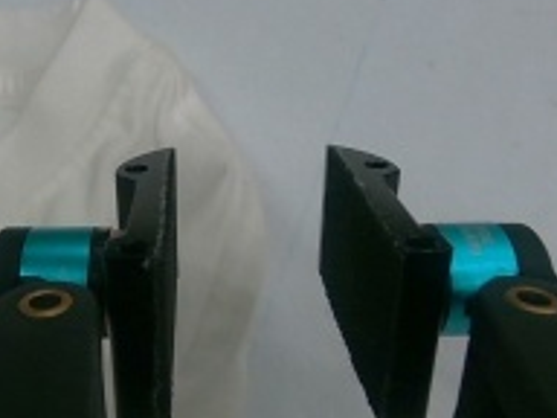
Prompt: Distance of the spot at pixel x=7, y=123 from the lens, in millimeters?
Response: The spot at pixel x=7, y=123 sits about 160 mm away.

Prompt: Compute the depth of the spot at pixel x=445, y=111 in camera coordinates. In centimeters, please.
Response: About 17.1 cm.

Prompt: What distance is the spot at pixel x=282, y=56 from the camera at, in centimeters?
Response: It's roughly 17.7 cm from the lens.

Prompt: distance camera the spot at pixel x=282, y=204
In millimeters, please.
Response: I'd estimate 153 mm.

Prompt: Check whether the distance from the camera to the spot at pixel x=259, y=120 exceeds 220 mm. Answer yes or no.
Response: no

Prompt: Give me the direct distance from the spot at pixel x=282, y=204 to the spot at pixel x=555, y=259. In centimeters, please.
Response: Roughly 6.2 cm in a straight line.

